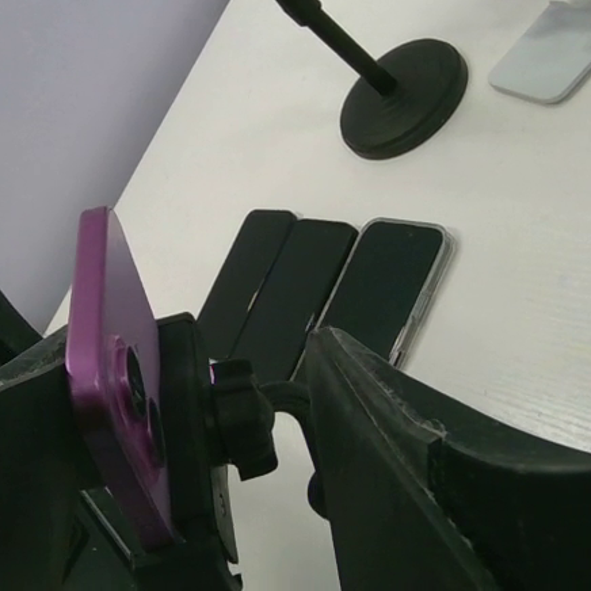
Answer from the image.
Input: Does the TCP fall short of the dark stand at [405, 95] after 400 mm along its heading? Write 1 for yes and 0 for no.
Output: 0
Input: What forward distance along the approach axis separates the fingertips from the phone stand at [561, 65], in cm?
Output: 26.4 cm
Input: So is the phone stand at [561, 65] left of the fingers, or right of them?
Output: right
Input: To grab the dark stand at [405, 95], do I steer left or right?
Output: right
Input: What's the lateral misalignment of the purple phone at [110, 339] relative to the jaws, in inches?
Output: left 0.7 in
